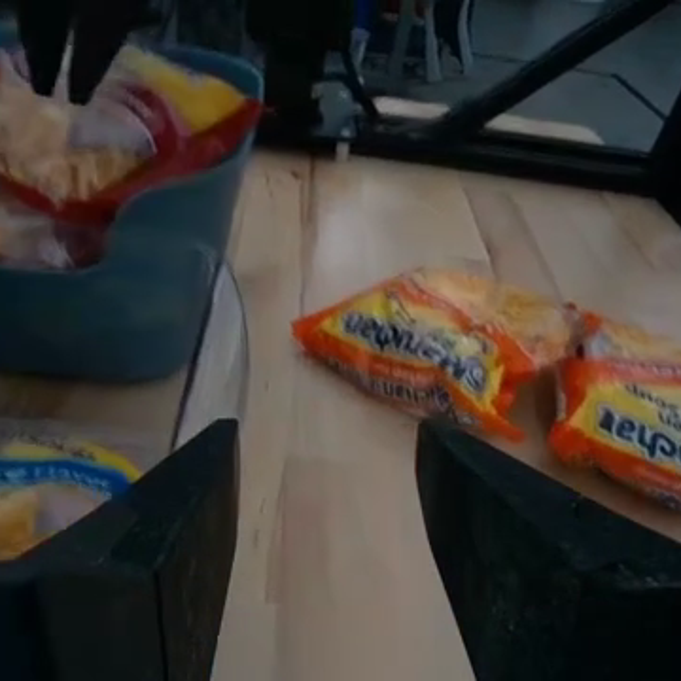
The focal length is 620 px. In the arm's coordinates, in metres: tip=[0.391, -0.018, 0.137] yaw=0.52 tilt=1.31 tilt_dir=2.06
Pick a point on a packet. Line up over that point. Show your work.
Packet: pixel (670, 422)
Where the gripper would land: below the image
Error right in the image ≈ 0.182 m
Error up in the image ≈ 0.133 m
Image right, in the arm's axes = (cos(yaw), sin(yaw)) = (cos(0.52), sin(0.52)) = (0.868, 0.497)
Image up, in the arm's axes = (-sin(yaw), cos(yaw)) = (-0.497, 0.868)
Move = error right × image right + error up × image up = 0.182 × (0.868, 0.497) + 0.133 × (-0.497, 0.868) = (0.092, 0.206) m
Goal = tip + move = (0.391, -0.018) + (0.092, 0.206) = (0.483, 0.188) m
Distance to move = √(0.092² + 0.206²) = 0.226 m
Lined up to begin with (within 0.02 m)? 0.226 ≥ 0.02, so no
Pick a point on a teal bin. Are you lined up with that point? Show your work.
Teal bin: pixel (99, 322)
Where the gripper would land: below the image
Error right in the image ≈ -0.083 m
Error up in the image ≈ 0.150 m
Image right, in the arm's axes = (cos(yaw), sin(yaw)) = (cos(0.52), sin(0.52)) = (0.868, 0.497)
Image up, in the arm's axes = (-sin(yaw), cos(yaw)) = (-0.497, 0.868)
Move = error right × image right + error up × image up = -0.083 × (0.868, 0.497) + 0.150 × (-0.497, 0.868) = (-0.147, 0.089) m
Goal = tip + move = (0.391, -0.018) + (-0.147, 0.089) = (0.244, 0.071) m
Distance to move = √((-0.147)² + 0.089²) = 0.172 m
Lined up (within 0.02 m)? 0.172 ≥ 0.02, so no
